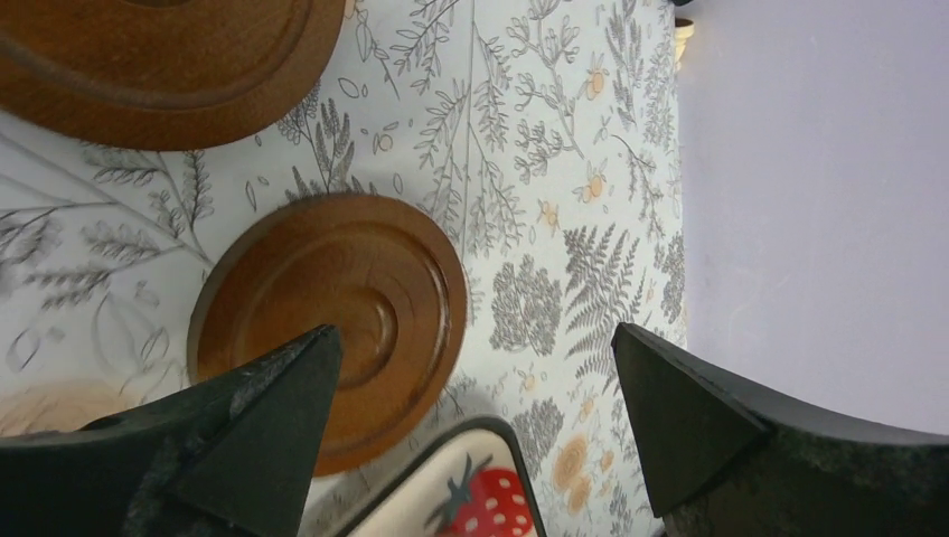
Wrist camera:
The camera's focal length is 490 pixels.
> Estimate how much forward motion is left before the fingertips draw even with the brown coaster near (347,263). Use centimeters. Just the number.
3.2
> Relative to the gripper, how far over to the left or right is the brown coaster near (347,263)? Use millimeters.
46 to the left
